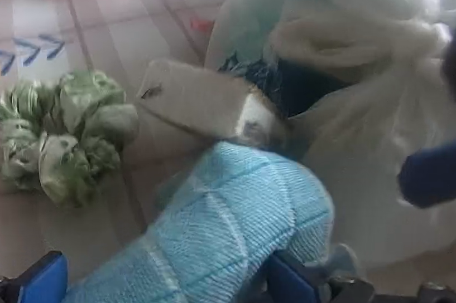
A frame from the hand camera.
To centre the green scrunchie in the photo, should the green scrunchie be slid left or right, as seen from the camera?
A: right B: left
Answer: A
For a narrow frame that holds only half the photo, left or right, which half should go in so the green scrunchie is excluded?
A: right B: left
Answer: A
